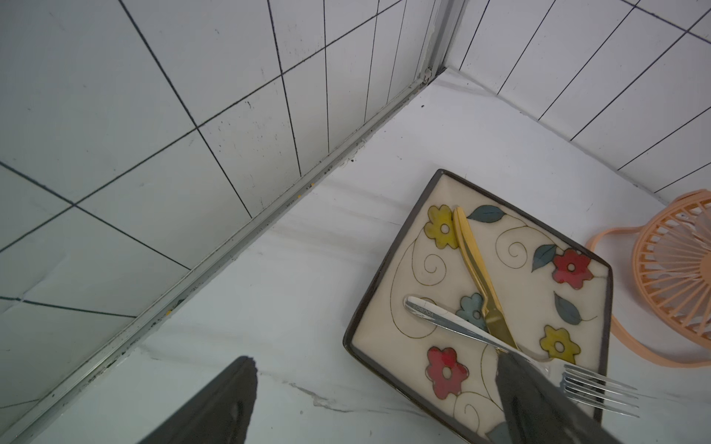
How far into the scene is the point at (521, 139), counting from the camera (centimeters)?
It's about 37.0 cm away.
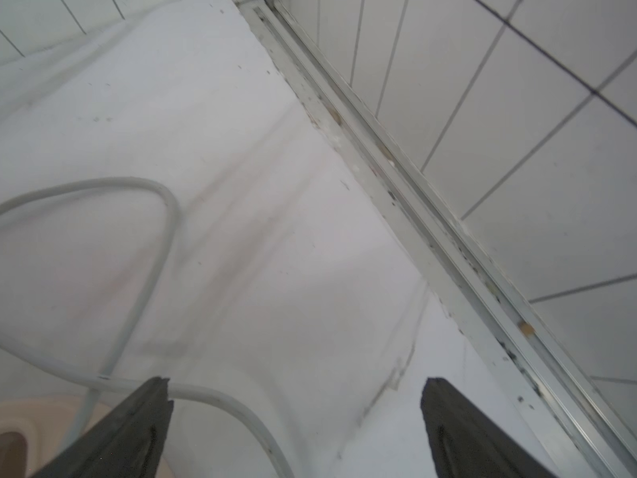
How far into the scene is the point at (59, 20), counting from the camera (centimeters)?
It's about 29.1 cm away.
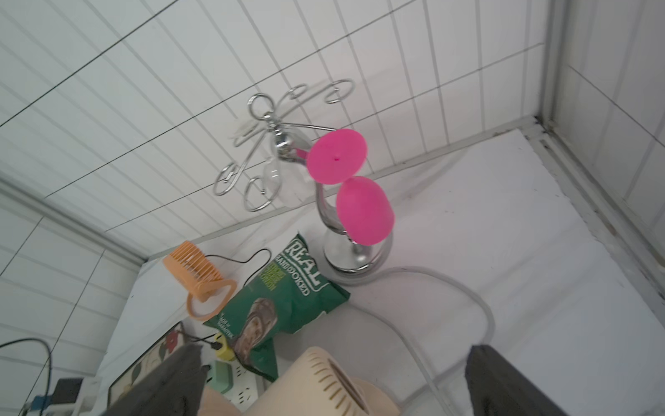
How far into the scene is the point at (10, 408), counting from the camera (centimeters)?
It's about 64.2 cm away.
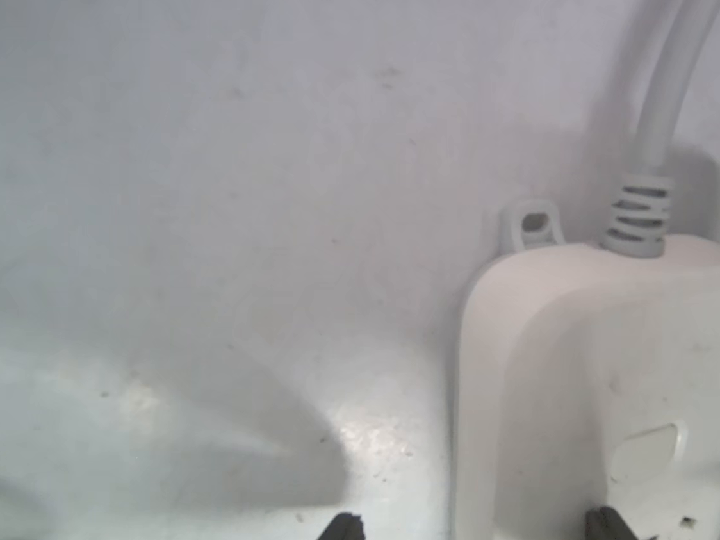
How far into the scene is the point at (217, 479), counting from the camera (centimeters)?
It's about 9.3 cm away.
